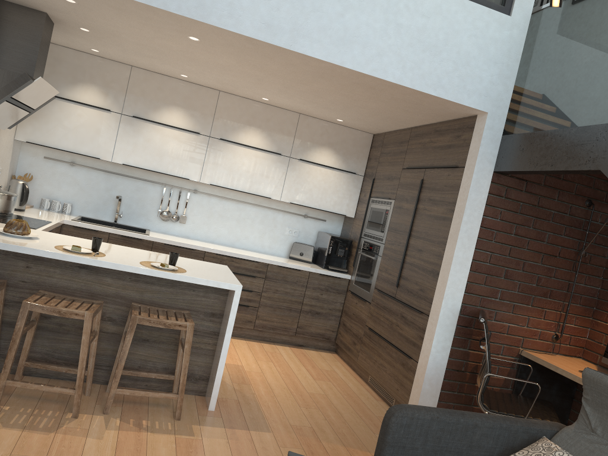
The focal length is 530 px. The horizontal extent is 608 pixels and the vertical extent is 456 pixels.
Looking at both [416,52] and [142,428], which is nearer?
[142,428]

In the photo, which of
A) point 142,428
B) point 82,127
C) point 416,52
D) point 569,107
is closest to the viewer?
point 142,428

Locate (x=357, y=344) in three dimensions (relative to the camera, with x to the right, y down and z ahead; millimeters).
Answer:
(518, 1118, 5072)

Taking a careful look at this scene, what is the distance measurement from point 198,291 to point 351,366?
2.20 meters

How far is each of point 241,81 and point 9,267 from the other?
7.94 ft

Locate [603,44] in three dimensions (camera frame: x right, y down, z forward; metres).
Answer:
(1.79, -1.10, 3.15)

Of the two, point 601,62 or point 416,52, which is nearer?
point 601,62

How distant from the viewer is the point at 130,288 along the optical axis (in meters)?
3.46

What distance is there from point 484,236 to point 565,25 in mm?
1515

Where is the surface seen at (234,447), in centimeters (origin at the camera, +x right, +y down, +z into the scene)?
(-40, 126, 303)

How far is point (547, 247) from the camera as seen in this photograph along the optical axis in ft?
13.3

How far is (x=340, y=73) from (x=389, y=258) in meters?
1.86

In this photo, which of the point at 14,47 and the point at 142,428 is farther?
the point at 14,47

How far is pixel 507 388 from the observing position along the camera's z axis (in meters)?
4.09

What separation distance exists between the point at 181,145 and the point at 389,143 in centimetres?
209

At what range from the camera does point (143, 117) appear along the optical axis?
5.13 meters

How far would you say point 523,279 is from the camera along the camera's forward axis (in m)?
4.01

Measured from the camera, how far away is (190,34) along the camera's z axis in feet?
11.6

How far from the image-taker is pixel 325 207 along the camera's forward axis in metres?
5.72

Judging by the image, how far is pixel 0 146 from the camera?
14.8ft

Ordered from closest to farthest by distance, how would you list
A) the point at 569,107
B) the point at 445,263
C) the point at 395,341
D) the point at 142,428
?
the point at 142,428
the point at 569,107
the point at 445,263
the point at 395,341

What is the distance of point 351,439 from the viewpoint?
11.5ft

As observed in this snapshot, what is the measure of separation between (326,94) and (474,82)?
1216 mm
